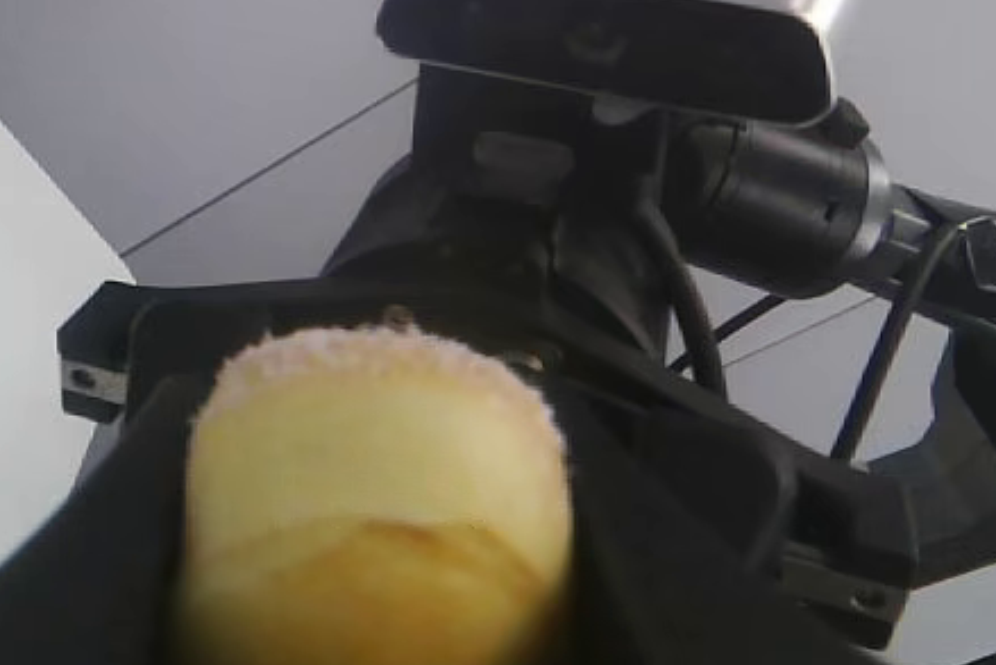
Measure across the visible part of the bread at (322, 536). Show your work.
Physical size ≈ 3.0 cm
Opposite edges: (184, 536), (572, 536)
Size in the image = 572 - 184 = 388 px
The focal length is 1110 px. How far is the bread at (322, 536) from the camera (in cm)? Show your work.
Distance from the camera = focal length * physical size / size in the image = 1110 * 3.0 / 388 = 8.6 cm
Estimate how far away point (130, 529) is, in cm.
8.7
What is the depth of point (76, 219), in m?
0.73
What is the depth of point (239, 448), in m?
0.09
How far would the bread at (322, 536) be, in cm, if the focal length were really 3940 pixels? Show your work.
Distance from the camera = focal length * physical size / size in the image = 3940 * 3.0 / 388 = 30.5 cm
